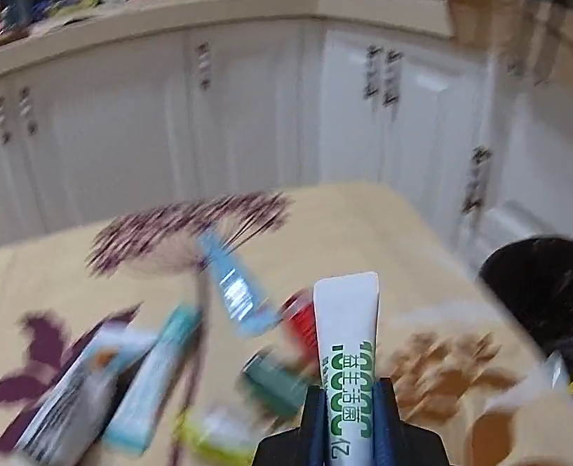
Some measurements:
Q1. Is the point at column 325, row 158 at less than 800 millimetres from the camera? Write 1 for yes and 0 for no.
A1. 0

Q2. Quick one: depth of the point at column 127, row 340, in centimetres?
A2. roughly 22.7 centimetres

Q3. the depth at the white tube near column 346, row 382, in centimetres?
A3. roughly 11.5 centimetres

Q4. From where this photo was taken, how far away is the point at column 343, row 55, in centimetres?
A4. roughly 98.8 centimetres

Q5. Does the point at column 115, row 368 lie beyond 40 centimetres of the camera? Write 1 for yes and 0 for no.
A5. 0

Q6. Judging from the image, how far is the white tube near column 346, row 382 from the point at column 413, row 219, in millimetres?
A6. roughly 246 millimetres

